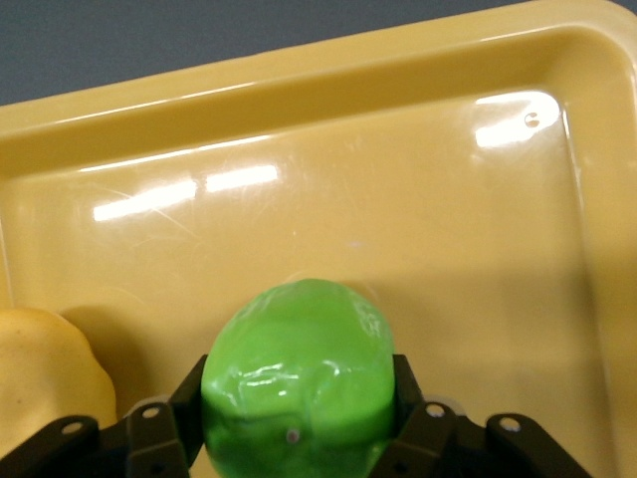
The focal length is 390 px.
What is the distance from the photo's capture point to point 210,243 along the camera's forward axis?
0.191m

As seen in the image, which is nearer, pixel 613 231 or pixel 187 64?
pixel 613 231

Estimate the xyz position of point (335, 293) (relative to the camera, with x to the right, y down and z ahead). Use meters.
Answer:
(0.005, 0.019, 0.140)

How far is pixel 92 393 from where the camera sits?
0.512 feet

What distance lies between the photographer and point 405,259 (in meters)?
0.183

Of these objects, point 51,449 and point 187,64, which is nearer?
point 51,449

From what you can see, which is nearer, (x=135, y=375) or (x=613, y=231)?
(x=613, y=231)

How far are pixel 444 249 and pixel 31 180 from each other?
212mm

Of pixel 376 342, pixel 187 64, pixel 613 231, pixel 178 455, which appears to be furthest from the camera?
pixel 187 64

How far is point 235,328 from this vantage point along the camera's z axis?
0.436 ft

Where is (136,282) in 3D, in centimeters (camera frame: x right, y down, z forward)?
(-9.3, 2.1, 19.4)

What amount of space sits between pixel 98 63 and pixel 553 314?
0.839ft

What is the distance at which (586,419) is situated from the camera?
0.177m

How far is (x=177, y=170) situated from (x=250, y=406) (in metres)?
0.124

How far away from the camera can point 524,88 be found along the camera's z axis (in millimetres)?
177

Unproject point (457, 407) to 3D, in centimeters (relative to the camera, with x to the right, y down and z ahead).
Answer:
(6.2, 7.7, 17.5)

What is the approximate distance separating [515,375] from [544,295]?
0.040 meters

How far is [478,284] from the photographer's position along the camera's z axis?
0.593ft

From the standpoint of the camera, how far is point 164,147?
0.624 feet

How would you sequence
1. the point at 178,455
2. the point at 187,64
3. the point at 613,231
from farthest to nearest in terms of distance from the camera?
the point at 187,64, the point at 613,231, the point at 178,455

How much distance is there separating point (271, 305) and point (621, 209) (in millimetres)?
149

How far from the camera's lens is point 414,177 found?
0.183 m
